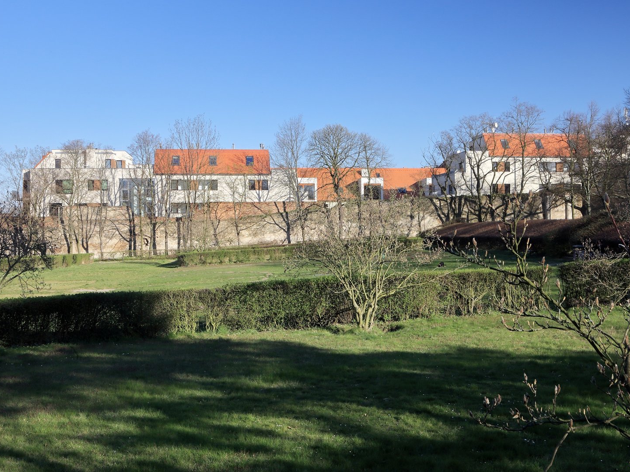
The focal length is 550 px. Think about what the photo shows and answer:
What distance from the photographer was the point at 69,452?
4898mm

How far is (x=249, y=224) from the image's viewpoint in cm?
4811

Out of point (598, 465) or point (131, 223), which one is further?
point (131, 223)

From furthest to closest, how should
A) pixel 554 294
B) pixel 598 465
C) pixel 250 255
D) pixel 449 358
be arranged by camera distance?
pixel 250 255 → pixel 554 294 → pixel 449 358 → pixel 598 465

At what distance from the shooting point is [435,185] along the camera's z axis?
60546mm

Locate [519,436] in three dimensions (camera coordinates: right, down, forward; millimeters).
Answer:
(1854, 1822, 4949)

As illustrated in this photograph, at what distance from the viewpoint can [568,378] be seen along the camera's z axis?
21.5 ft

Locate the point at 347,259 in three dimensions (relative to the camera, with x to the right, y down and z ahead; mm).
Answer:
(691, 512, 11798)

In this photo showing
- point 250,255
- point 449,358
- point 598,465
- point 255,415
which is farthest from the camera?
point 250,255

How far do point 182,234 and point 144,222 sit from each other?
3715 mm

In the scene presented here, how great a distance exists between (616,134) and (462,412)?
35035 mm

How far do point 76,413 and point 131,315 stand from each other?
573 centimetres

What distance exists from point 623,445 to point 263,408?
348 centimetres

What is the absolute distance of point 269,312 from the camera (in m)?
12.2

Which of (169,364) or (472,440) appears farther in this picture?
(169,364)

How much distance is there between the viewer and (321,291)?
12219 millimetres

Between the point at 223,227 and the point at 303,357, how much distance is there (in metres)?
40.0

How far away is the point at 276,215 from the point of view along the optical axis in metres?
49.2

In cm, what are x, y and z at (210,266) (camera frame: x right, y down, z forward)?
(-658, 191, 3475)

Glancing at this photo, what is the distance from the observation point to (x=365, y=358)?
27.3 ft

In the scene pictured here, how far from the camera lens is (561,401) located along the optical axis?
5653mm

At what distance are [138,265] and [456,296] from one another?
28.9m

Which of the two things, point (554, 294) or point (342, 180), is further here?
point (342, 180)
